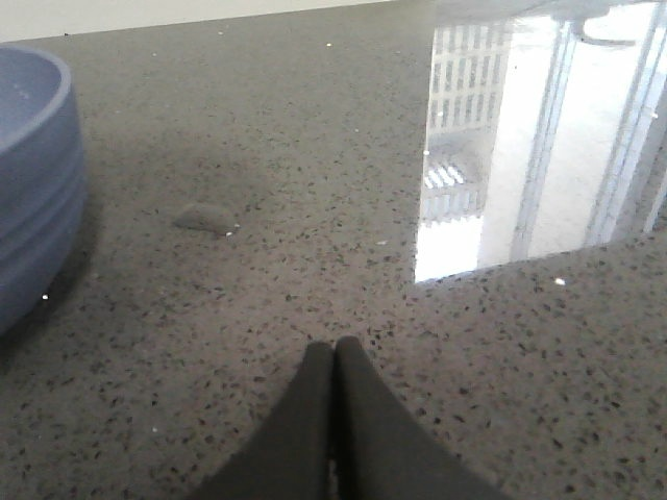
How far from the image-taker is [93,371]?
163 millimetres

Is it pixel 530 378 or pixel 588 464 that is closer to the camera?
pixel 588 464

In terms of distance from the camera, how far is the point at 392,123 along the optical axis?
0.31m

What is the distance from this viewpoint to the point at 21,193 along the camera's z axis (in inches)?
5.18

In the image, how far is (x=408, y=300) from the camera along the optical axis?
18.4cm

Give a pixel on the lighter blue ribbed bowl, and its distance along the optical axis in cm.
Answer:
(31, 188), 13.6 cm

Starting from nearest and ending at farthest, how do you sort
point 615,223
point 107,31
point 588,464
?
point 588,464 → point 615,223 → point 107,31

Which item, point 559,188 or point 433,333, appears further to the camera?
point 559,188

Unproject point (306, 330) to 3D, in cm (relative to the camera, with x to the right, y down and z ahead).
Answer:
(-1.0, 3.1, 17.4)

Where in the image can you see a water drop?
(205, 218)

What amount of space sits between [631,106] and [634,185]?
9.9cm

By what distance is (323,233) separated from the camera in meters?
0.22

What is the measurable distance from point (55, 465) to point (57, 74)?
123mm

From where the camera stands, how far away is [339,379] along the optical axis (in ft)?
0.31

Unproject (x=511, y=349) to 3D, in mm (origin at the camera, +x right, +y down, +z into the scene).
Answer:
(56, 35, 165)

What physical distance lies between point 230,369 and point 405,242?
8.9cm

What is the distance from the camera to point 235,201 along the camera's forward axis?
0.788 feet

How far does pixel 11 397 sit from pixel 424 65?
0.34m

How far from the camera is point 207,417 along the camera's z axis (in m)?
0.15
